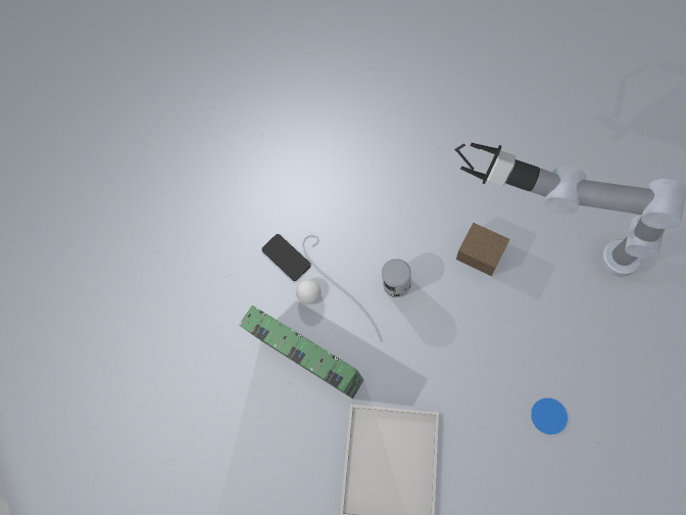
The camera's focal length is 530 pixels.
Which has the larger distance to the camera, the ball near (308, 291) or the box near (302, 352)?
1) the ball
2) the box
Answer: 1
How far does pixel (449, 29) lie from the point of view of this shot?
1) 3.4 m
2) 1.7 m
Answer: 2
distance from camera to the can near (396, 277)?
1) 2.0 m
2) 1.3 m
Answer: 2
The can near (396, 277) is how far from the coaster near (549, 416)?
1) 0.5 m
2) 0.9 m
Answer: 1
What is the distance between the camera and the coaster near (549, 416)?
1) 1.3 m
2) 2.4 m
Answer: 1
What is the distance between the camera and pixel (66, 77)?
1) 2.9 m
2) 1.8 m
3) 4.8 m
Answer: 2
How far away from the viewer does pixel (592, 217) sit?
1) 0.7 m
2) 0.3 m
3) 1.4 m
Answer: 3
Taking 0.69 m as the threshold, is pixel (12, 424) beyond it from the camera?
1) No
2) Yes
Answer: 2
